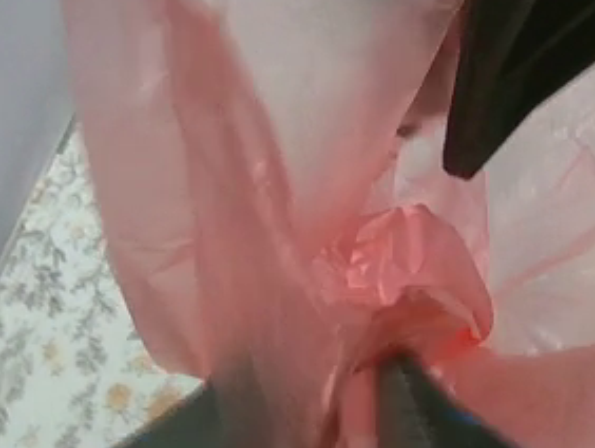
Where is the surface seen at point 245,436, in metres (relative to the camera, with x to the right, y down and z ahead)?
(-0.006, 0.027, 0.105)

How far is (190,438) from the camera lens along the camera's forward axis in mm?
92

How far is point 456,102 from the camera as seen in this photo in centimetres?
20.9

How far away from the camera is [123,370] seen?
564 mm

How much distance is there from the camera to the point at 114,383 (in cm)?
56.2

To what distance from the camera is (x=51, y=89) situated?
2.322 feet

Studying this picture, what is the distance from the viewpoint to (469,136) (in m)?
0.21

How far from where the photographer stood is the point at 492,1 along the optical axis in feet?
0.60

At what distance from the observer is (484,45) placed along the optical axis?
0.632 feet

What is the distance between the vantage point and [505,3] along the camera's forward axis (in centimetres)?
18.2
